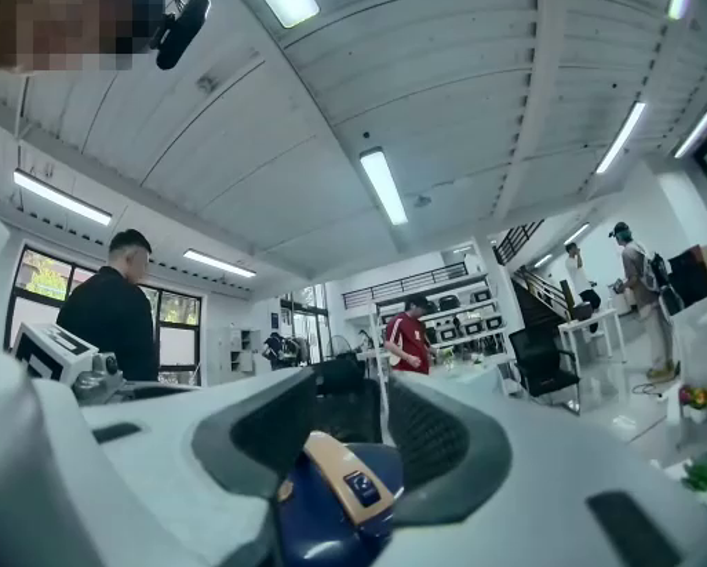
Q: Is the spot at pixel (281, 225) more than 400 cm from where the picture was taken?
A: no
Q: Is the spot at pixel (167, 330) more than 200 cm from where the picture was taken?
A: yes
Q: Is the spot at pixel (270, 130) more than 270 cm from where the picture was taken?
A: no
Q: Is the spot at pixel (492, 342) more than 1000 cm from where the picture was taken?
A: no
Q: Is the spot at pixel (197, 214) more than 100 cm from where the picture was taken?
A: yes
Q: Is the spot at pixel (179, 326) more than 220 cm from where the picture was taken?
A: yes
